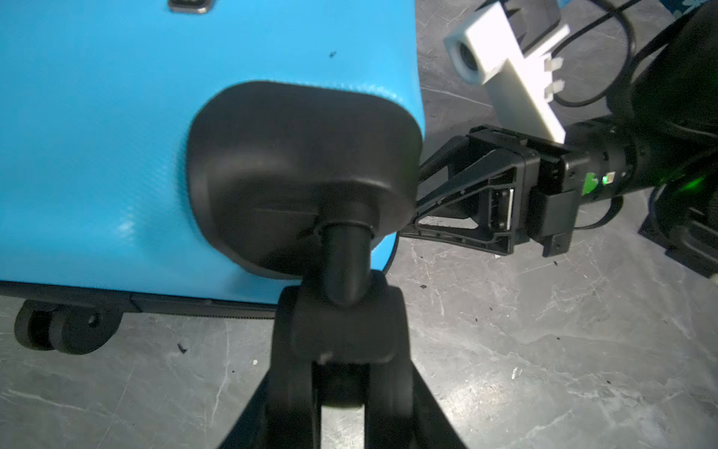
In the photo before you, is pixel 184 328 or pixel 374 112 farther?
pixel 184 328

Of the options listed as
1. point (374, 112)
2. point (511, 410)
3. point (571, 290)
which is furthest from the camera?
point (571, 290)

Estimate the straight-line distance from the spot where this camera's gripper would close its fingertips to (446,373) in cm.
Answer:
21.3

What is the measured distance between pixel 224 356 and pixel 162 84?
0.249m

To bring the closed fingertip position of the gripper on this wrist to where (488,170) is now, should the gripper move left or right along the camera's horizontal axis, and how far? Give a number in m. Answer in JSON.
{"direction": "right", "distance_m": 0.093}

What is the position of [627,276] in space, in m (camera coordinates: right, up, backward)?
(0.323, -0.055, -0.288)

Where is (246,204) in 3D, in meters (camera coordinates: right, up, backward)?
(-0.030, 0.006, -0.073)

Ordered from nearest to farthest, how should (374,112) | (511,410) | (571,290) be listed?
(374,112) → (511,410) → (571,290)

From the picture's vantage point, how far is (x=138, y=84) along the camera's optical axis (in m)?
0.086

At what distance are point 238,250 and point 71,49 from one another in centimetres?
9.7

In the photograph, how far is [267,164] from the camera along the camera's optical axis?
6.8 cm

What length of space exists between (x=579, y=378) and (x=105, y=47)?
1.391 feet

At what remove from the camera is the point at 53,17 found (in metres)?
0.099

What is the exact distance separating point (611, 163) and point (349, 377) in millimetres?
224

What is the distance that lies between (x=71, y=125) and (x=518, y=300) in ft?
1.186

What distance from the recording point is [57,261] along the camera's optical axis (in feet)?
0.306

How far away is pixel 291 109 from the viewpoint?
0.073 metres

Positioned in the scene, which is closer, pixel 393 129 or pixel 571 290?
pixel 393 129

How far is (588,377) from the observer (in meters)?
0.258

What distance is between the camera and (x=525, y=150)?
0.162m

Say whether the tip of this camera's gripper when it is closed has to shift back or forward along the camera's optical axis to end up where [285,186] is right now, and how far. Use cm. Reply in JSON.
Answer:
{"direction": "back", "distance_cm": 2.5}

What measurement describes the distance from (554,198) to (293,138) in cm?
16.8

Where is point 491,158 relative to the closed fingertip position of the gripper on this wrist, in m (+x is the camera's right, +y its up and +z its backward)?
(0.098, 0.093, -0.075)

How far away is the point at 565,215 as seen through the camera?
161 millimetres

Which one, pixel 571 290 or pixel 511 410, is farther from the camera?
pixel 571 290

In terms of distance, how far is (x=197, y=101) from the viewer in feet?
0.263

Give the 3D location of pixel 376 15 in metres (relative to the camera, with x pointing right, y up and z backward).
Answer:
(0.010, 0.069, -0.088)
